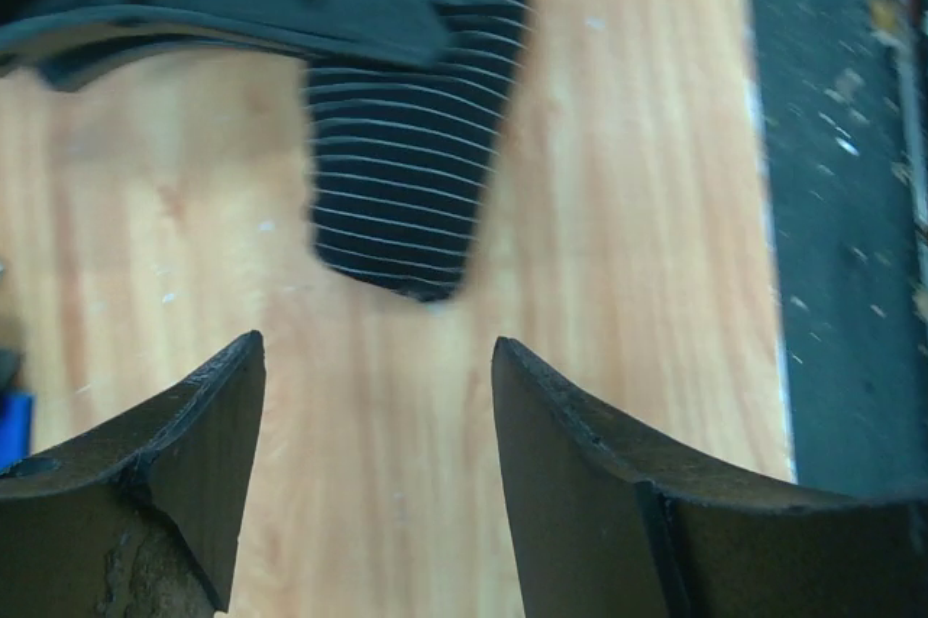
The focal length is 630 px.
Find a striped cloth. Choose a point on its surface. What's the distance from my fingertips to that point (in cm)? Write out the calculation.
Where the fingertips would meet: at (378, 350), depth ≈ 14.9 cm
Striped cloth: at (406, 122), depth ≈ 17.3 cm
Forward = object depth - fingertip depth = 17.3 - 14.9 = 2.4 cm
Right of the fingertips ≈ 0.7 cm
Down from the fingertips ≈ -6.0 cm
Distance = √(forward² + right² + down²) = √(2.4² + 0.7² + (-6.0)²) = 6.5 cm
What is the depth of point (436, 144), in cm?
17.5
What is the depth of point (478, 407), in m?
0.202
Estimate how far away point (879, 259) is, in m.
0.175
